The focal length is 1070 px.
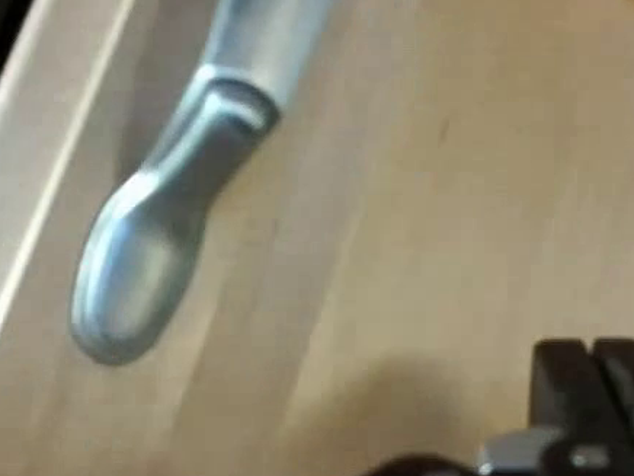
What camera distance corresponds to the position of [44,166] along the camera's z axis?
139mm

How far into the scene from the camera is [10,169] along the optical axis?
14.0 centimetres

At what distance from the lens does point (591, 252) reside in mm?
209

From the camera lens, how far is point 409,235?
189 mm

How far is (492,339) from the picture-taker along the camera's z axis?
0.197 m

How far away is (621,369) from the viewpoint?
0.153 metres

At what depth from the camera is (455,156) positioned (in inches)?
7.70

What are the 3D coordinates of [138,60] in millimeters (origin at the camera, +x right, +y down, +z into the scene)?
(-23, -23, 146)

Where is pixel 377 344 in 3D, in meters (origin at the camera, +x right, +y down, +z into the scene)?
(0.011, 0.019, 0.184)

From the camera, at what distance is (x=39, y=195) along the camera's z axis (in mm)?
138

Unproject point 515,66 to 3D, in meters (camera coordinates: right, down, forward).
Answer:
(0.038, -0.032, 0.204)

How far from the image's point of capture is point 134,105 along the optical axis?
0.146 metres

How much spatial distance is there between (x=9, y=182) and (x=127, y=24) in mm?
26
